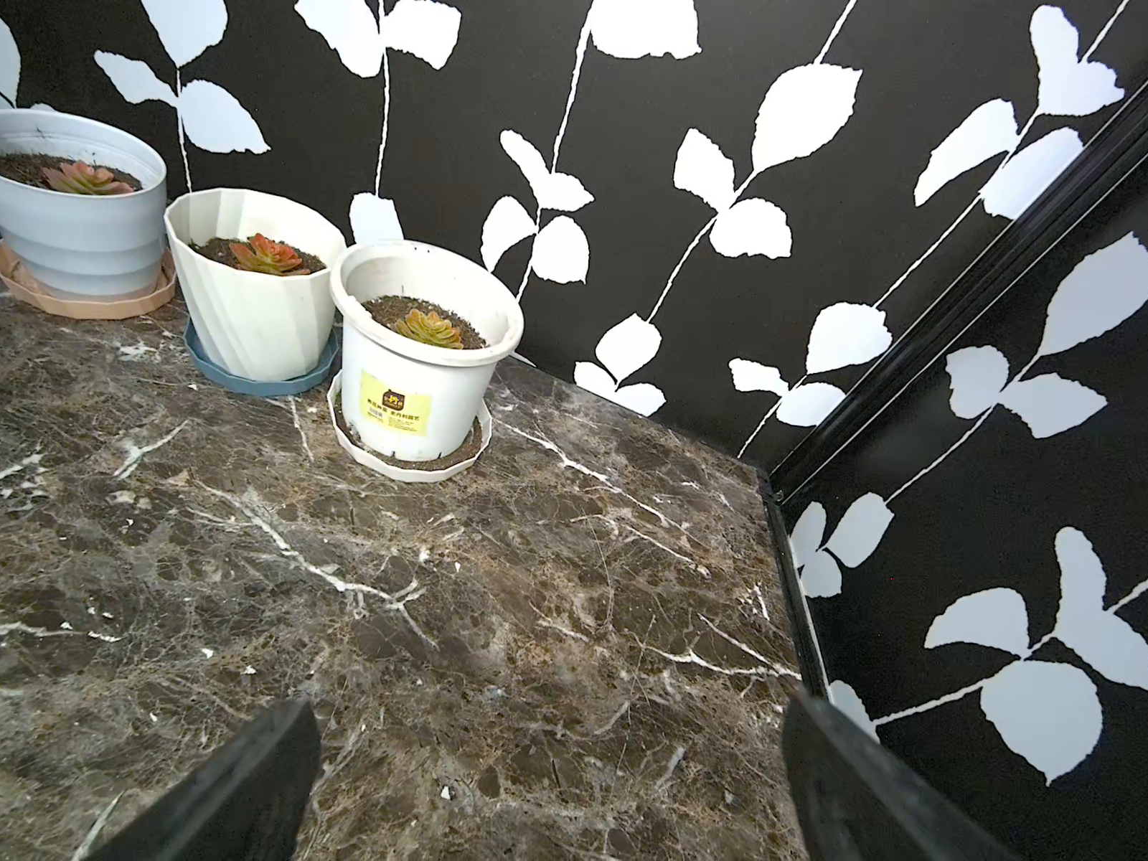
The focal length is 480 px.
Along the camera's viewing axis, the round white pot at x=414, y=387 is 405 mm out.
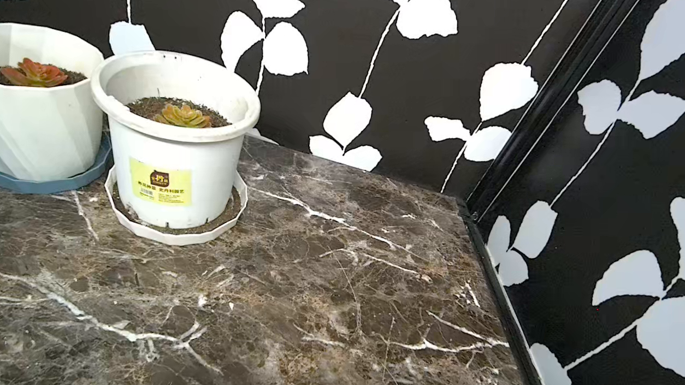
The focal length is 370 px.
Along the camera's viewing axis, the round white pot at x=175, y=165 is 378 mm out.
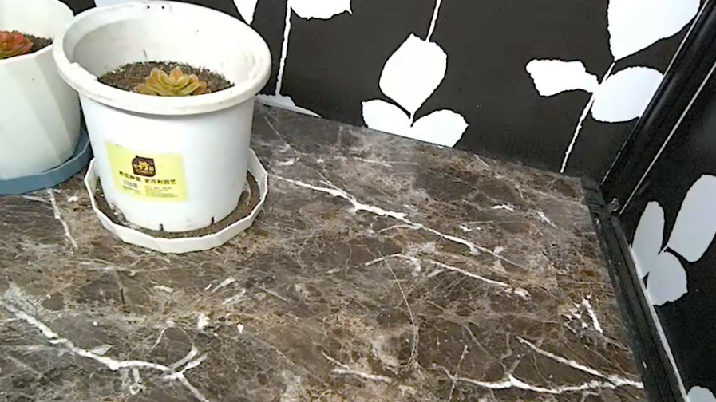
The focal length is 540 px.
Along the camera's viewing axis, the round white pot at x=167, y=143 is 424 mm out.
